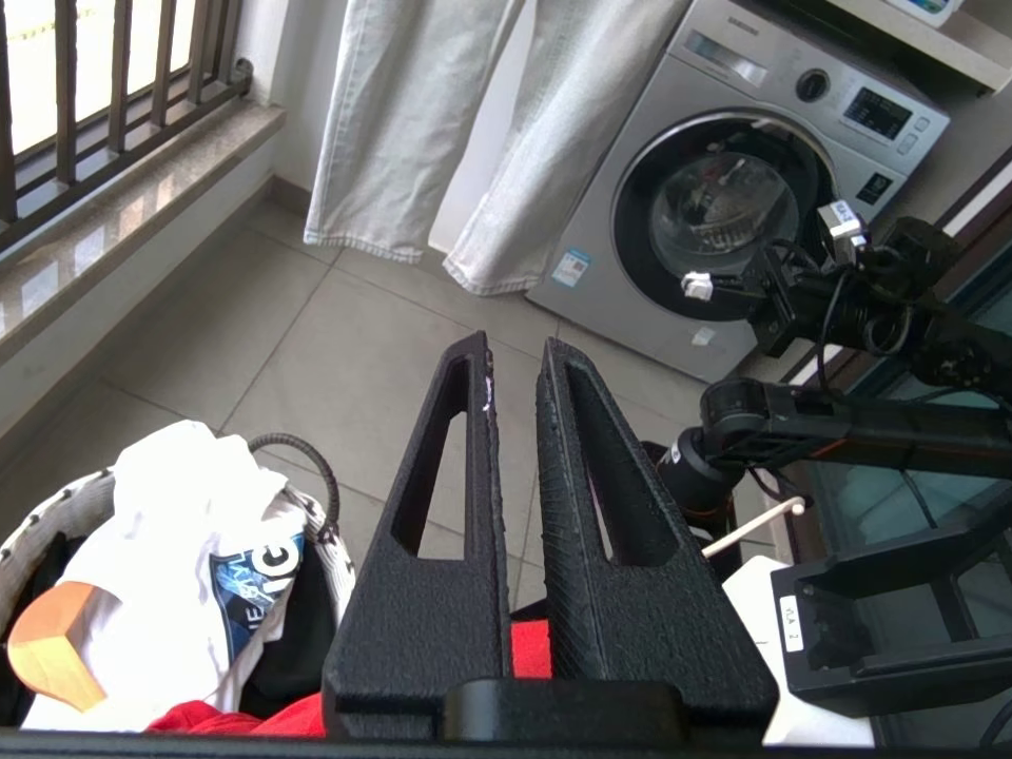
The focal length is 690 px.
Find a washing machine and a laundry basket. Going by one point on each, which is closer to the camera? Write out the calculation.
Washing machine: at (773, 130), depth ≈ 137.7 cm
Laundry basket: at (75, 509), depth ≈ 69.8 cm
Comparison: 69.8 < 137.7
Answer: laundry basket
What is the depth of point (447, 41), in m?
0.86
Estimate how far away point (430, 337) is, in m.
1.59
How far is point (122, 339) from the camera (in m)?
1.24
